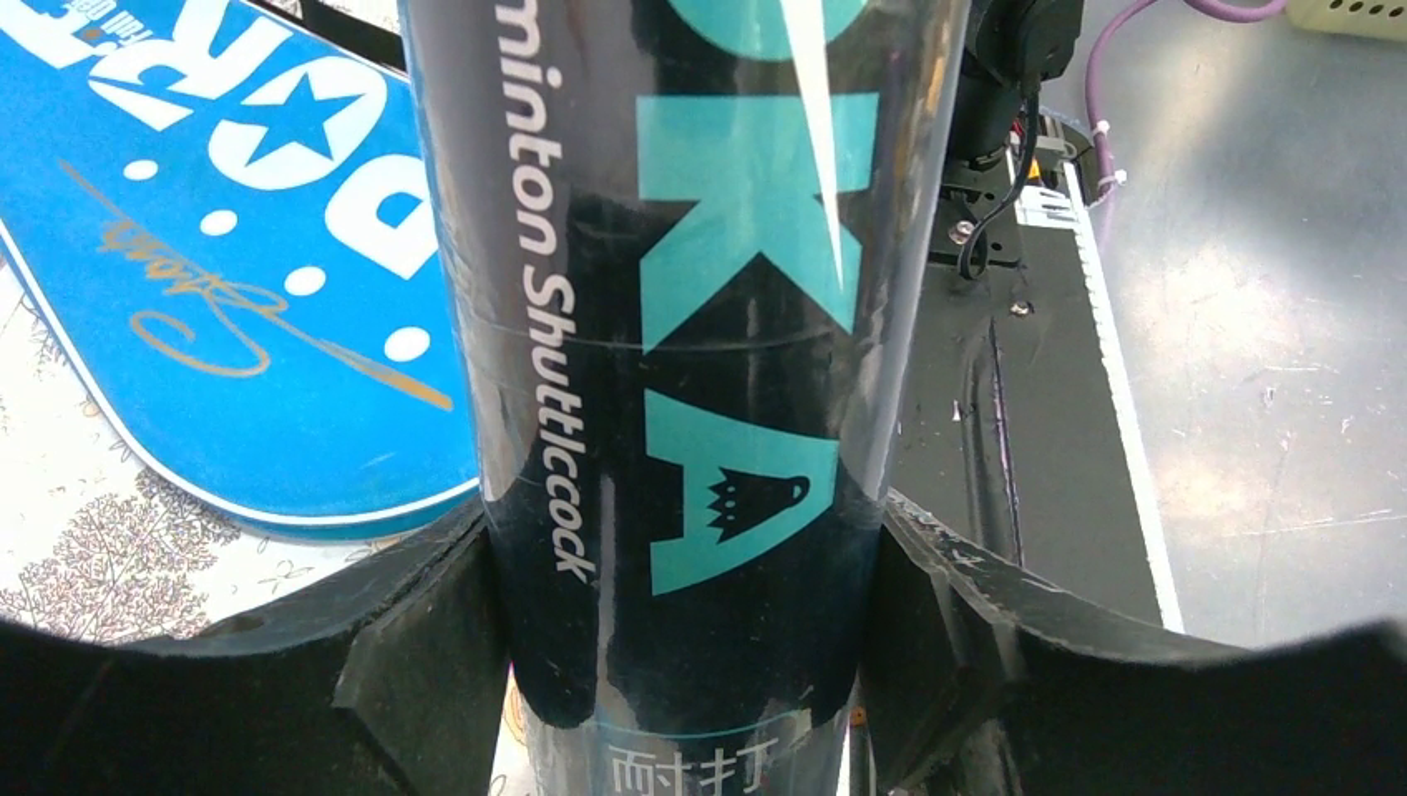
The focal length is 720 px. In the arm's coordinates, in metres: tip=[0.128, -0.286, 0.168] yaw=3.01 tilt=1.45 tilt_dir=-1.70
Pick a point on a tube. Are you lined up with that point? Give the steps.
Tube: pixel (681, 145)
Where the gripper would land, going straight down: (680, 665)
Gap right in the image ≈ -0.005 m
Gap up in the image ≈ -0.012 m, after correcting for the viewing angle (in raw pixels, the point is above the landing spot)
Image right, in the arm's axes = (cos(yaw), sin(yaw)) = (cos(3.01), sin(3.01)) = (-0.991, 0.131)
Image up, in the arm's axes = (-sin(yaw), cos(yaw)) = (-0.131, -0.991)
Move = gap right * image right + gap up * image up = -0.005 * (-0.991, 0.131) + (-0.012) * (-0.131, -0.991) = (0.007, 0.011) m
Goal = tip + move = (0.128, -0.286) + (0.007, 0.011) = (0.135, -0.275) m
Length of the move = sqrt(0.007^2 + 0.011^2) = 0.013 m
Lined up (within 0.02 m)? 0.013 < 0.02, so yes
